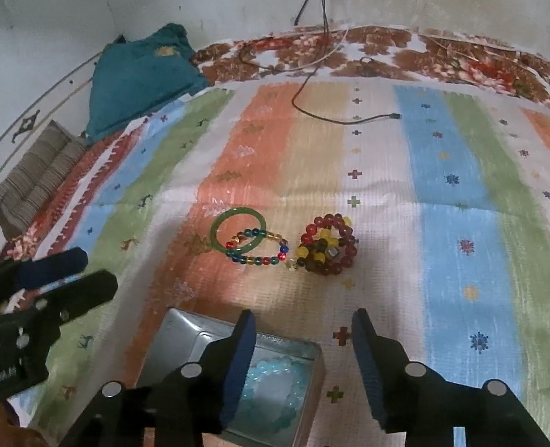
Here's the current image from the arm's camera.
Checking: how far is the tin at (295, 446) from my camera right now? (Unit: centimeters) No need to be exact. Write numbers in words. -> fifteen centimetres
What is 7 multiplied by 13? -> 91
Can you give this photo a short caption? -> Beaded jewellery on a striped bedspread
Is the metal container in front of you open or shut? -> It is open, with its inside in view.
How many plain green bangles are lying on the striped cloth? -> One
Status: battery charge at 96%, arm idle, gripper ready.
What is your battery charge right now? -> 96%
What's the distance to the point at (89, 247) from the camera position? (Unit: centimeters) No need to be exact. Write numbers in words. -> forty-one centimetres
